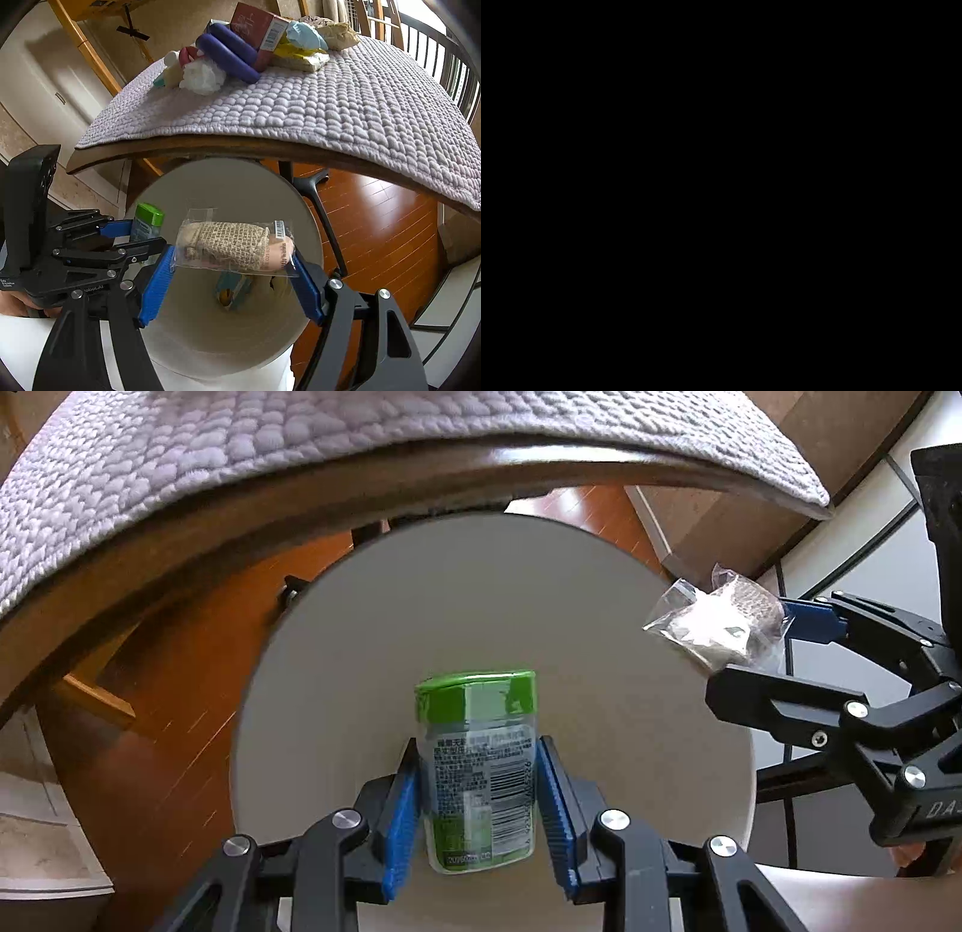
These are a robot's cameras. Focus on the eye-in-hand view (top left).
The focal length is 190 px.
Q: Depth reading at the lilac quilted cloth at x=345, y=99? Use meters. Just the number.
A: 0.137
Q: Pixel x=371, y=181 is how far from the camera? Use meters. Just the number.
A: 1.061
Q: What depth does the camera see pixel x=368, y=241 at? Use meters. Just the number.
A: 0.912
